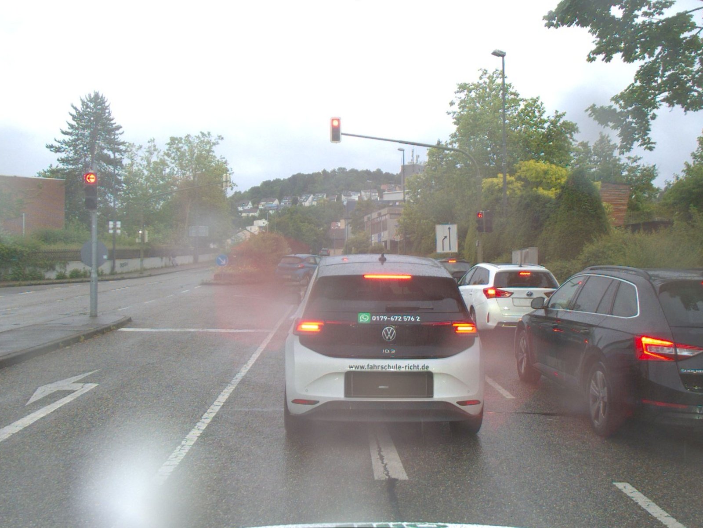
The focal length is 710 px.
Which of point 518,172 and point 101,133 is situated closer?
point 518,172

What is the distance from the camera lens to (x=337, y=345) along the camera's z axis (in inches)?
231

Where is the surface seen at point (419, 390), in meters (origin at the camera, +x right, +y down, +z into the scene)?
(0.55, 0.96, 5.70)

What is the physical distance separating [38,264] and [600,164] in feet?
194

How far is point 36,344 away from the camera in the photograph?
37.5ft

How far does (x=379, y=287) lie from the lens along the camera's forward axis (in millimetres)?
5834

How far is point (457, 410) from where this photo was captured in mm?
5791

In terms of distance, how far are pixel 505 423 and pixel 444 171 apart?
52975 millimetres

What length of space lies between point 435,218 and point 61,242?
1067 inches

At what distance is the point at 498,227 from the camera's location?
1274 inches

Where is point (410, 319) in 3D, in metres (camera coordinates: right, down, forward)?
(0.48, 0.43, 5.76)

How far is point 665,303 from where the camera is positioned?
18.4ft

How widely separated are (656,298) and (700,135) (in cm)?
4827

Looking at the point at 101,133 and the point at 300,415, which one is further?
the point at 101,133

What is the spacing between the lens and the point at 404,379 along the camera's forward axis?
18.7 ft

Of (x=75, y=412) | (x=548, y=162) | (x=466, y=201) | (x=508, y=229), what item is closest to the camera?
(x=75, y=412)

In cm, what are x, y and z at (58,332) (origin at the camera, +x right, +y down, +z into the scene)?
(-525, 118, 1275)

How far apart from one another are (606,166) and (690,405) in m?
75.2

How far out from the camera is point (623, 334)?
6.07 meters

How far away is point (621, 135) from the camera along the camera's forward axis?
51.1 feet

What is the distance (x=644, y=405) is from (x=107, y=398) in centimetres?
543

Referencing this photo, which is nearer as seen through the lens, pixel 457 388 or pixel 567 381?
pixel 457 388

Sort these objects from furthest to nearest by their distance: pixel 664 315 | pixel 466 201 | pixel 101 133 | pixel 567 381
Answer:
1. pixel 101 133
2. pixel 466 201
3. pixel 567 381
4. pixel 664 315
